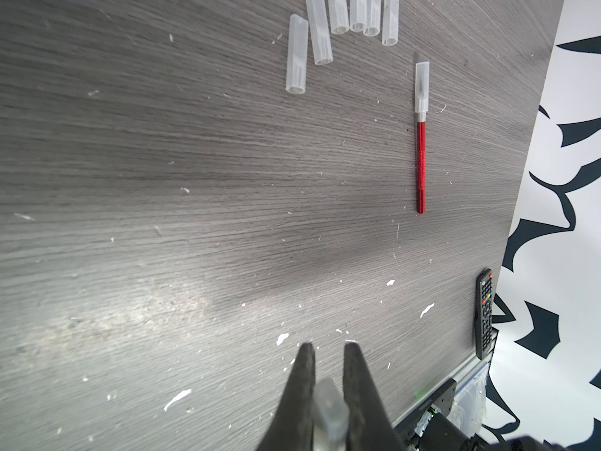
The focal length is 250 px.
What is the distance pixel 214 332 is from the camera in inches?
6.91

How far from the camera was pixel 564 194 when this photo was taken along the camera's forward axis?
17.31 inches

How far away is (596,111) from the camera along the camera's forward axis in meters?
0.394

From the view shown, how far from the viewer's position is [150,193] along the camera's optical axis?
13.8 cm

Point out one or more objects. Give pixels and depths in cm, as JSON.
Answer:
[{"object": "red knife", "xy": [421, 164], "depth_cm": 25.2}]

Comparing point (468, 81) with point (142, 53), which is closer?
point (142, 53)

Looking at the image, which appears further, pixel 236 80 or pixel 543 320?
pixel 543 320

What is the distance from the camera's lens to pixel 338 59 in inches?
6.99

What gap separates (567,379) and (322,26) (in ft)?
2.398

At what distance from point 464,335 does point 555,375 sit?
239mm

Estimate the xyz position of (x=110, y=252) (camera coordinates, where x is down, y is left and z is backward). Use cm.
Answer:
(1.2, 9.3, -13.5)

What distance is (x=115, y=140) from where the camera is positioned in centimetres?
12.5

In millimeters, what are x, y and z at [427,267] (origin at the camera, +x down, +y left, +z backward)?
(51, -166, -315)

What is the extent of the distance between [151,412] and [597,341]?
697 mm

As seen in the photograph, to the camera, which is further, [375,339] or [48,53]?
[375,339]

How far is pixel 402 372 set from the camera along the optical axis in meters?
0.338

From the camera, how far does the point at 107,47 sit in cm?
11.6
